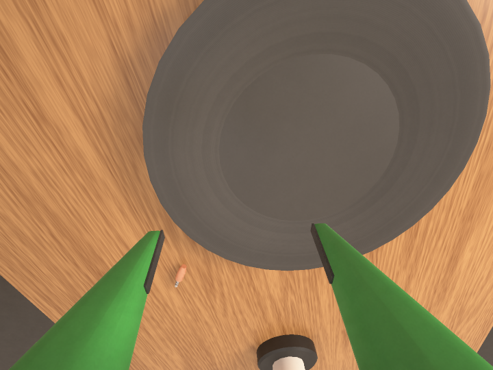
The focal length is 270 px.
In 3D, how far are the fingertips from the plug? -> 19.5 centimeters.
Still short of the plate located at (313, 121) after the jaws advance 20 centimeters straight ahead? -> No.
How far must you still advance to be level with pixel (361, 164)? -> 10.7 centimeters.
